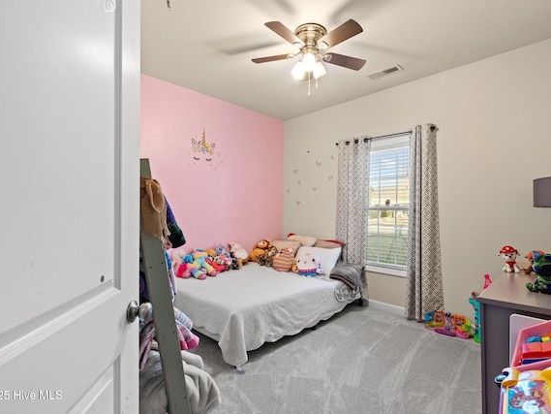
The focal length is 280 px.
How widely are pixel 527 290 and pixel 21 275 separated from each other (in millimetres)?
2003

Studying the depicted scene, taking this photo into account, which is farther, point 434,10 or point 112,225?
point 434,10

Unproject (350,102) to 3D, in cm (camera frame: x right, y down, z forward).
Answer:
(99, -139, 373)

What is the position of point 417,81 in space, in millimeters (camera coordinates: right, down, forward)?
(1586, -1389, 3100)

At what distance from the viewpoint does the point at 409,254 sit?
3087 millimetres

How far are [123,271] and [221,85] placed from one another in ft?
9.87

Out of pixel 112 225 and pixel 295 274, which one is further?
pixel 295 274

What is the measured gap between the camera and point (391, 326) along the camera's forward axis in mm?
2948

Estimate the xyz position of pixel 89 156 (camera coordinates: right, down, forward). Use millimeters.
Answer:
(-399, -108, 621)

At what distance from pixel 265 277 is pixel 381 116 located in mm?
2369

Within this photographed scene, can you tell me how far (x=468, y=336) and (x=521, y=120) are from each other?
6.71 ft

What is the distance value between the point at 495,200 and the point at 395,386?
6.30ft

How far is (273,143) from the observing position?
14.7ft

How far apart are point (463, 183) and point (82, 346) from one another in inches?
127

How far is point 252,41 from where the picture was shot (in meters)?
2.41

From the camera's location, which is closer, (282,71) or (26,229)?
(26,229)

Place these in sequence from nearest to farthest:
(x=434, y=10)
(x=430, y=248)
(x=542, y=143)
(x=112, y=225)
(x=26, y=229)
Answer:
(x=26, y=229) → (x=112, y=225) → (x=434, y=10) → (x=542, y=143) → (x=430, y=248)

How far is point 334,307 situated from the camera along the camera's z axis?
3110mm

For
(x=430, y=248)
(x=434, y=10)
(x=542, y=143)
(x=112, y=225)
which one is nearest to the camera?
(x=112, y=225)

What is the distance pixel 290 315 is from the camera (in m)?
2.63

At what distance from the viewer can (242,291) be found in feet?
8.81

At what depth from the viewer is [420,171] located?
302cm

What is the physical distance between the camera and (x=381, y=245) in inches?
138
